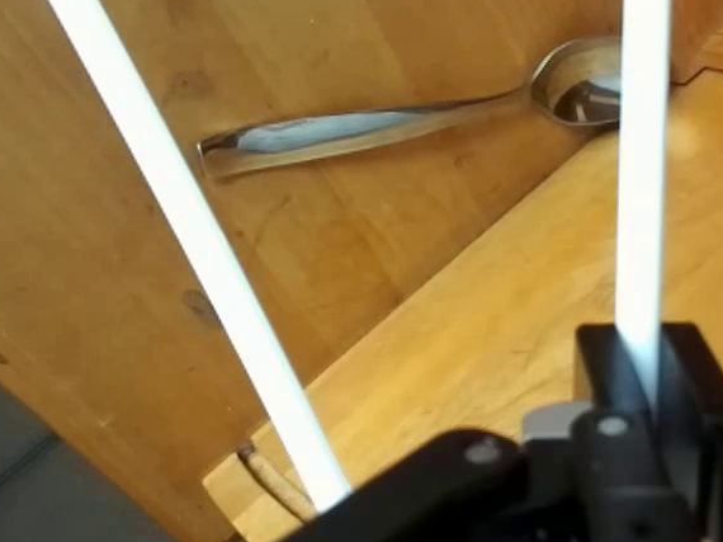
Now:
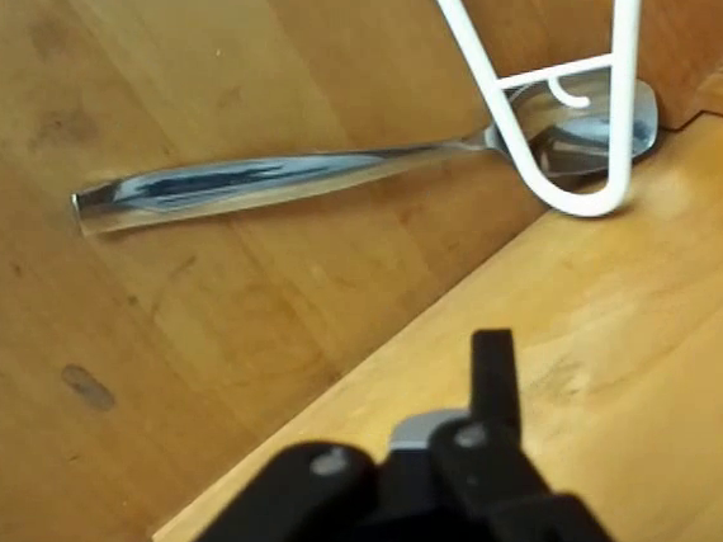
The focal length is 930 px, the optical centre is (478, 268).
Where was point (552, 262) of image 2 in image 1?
[583, 198]
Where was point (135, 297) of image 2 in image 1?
[241, 231]
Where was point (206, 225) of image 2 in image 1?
[299, 169]
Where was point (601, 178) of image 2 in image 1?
[619, 126]
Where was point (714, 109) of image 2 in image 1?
[716, 66]
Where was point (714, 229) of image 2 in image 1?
out of view
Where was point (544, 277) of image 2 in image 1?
[578, 211]
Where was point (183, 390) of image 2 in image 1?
[277, 311]
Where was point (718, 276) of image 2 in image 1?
out of view
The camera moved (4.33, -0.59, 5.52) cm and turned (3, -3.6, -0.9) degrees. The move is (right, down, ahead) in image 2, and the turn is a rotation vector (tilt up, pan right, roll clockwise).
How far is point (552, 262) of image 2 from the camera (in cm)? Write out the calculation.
In image 1: (583, 198)
Lens distortion: small
Corrected for the turn = (583, 198) rotated by (-3, 3.6, 0.9) degrees = (643, 249)
Parallax in x = 643 - 552 = 91 px
Pixels from centre = 643 - 478 = 165 px
Depth = (focal length * move right - pixels from centre * move ahead) / parallax = (930 * 4.33 - 165 * 5.52) / 91 = (4026.9 - 910.8) / 91 = 3116.1 / 91 = 34.2 cm
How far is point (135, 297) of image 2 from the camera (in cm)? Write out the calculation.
In image 1: (241, 231)
Lens distortion: small
Corrected for the turn = (241, 231) rotated by (-3, 3.6, 0.9) degrees = (303, 277)
Parallax in x = 303 - 135 = 168 px
Pixels from centre = 303 - 478 = -175 px
Depth = (focal length * move right - pixels from centre * move ahead) / parallax = (930 * 4.33 - (-175) * 5.52) / 168 = (4026.9 - (-966)) / 168 = 4992.9 / 168 = 29.7 cm
